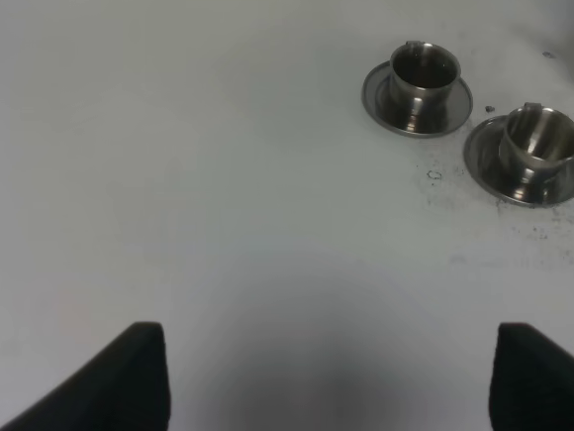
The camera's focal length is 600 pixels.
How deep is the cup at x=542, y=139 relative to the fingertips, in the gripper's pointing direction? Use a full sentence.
The gripper's remaining advance to be level with the cup at x=542, y=139 is 345 mm.
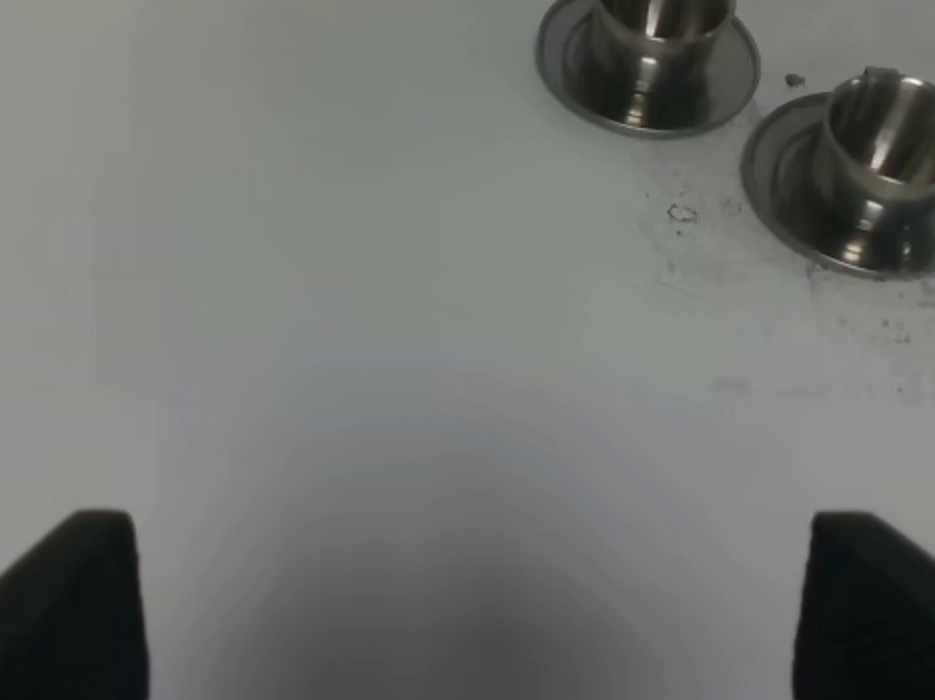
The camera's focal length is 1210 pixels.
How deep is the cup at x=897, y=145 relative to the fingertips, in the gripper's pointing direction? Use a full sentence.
The gripper's remaining advance to be level with the cup at x=897, y=145 is 345 mm.
